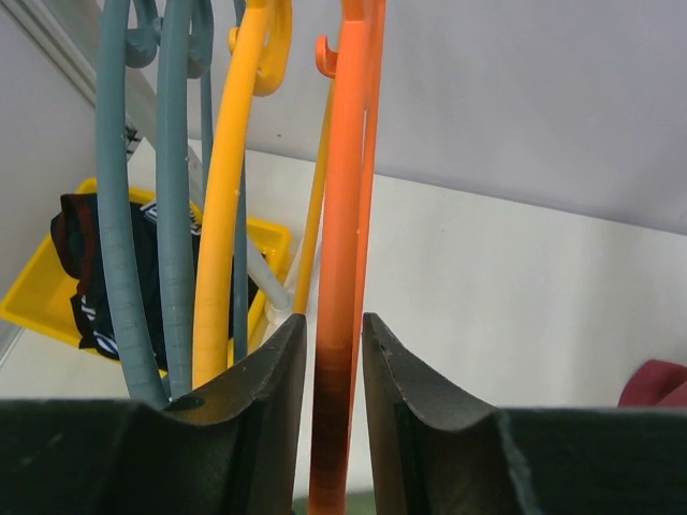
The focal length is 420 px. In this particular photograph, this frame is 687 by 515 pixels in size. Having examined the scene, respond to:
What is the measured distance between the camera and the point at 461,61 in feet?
1.508

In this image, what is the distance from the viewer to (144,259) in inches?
22.67

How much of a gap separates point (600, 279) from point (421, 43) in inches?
15.37

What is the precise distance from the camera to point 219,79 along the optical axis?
0.608 m

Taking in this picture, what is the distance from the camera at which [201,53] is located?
0.552 ft

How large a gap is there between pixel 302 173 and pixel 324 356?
617 mm

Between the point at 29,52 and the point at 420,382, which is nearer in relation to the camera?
the point at 420,382

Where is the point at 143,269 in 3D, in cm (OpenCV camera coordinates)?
(-27.3, 1.2, 57.1)

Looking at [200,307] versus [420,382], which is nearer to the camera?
[420,382]

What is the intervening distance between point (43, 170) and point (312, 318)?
1.699ft

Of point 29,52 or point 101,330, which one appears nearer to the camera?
point 101,330

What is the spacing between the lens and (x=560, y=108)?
475mm

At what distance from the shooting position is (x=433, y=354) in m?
0.554

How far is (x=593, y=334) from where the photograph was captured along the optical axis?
0.540 meters

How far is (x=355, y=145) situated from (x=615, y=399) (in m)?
0.545

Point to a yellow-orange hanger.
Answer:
[231,215]

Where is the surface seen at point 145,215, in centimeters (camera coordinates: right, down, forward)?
(-29.2, -6.8, 61.7)

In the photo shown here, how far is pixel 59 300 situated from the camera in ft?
2.141
